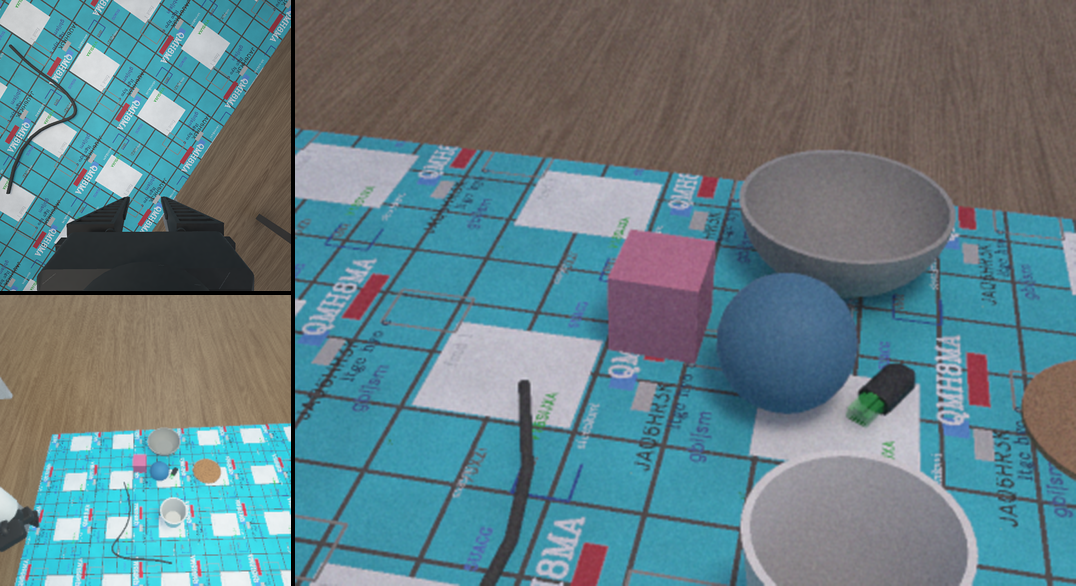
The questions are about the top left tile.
- When you look at this photo, can you tell me which of the two, the surface at x=256, y=202 or the surface at x=39, y=82, is positioned farther away from the camera that took it? Tell me briefly.
- The surface at x=256, y=202.
- Looking at this photo, what's the depth of the surface at x=144, y=182? Give it in cm. Tell me briefly.
- The camera is 30.8 centimeters from the surface at x=144, y=182.
- Is the surface at x=150, y=175 less than 50 centimeters away from where the picture was taken?
- yes
- Estimate how far from the lens the surface at x=84, y=2 is. Give it in cm. Tell me briefly.
- It's roughly 28.4 centimeters from the lens.
